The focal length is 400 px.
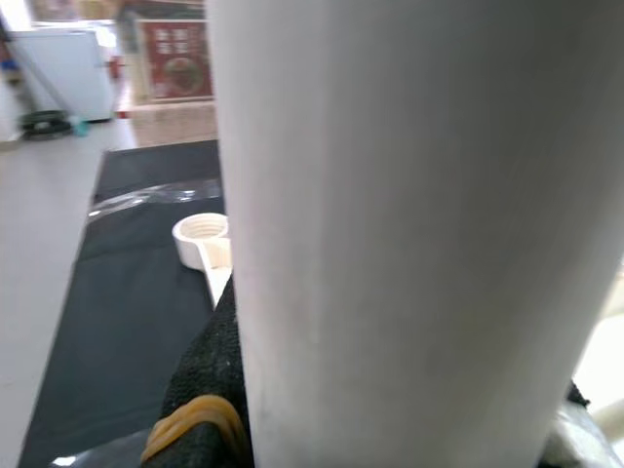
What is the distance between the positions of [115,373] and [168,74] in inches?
36.55

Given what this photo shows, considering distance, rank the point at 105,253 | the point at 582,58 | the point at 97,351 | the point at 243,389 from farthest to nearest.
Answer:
the point at 105,253 > the point at 97,351 > the point at 243,389 > the point at 582,58

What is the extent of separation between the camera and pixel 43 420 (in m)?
0.243

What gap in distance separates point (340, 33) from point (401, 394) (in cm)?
4.5

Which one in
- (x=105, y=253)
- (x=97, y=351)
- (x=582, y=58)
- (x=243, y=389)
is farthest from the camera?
(x=105, y=253)

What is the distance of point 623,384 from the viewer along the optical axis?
10.36 inches

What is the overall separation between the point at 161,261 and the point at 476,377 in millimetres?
380

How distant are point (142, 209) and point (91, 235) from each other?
0.071 metres

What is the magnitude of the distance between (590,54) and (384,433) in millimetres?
53

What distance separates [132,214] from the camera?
0.476 metres

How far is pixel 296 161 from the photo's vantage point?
0.148ft

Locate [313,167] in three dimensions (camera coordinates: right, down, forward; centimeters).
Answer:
(0.0, -0.7, 4.4)

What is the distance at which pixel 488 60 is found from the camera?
0.125ft

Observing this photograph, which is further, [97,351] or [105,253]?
[105,253]

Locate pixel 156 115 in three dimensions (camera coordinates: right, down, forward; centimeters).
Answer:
(-40.8, -29.6, 102.3)

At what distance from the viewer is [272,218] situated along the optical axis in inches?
1.96

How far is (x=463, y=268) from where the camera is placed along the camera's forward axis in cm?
4.6

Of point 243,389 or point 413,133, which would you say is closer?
point 413,133

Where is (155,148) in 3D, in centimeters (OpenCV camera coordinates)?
(-28.3, -14.4, 70.4)

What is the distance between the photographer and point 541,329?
51mm

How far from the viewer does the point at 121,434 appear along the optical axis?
0.235 metres

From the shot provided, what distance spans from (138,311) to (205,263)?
67mm

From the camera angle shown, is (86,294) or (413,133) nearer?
(413,133)
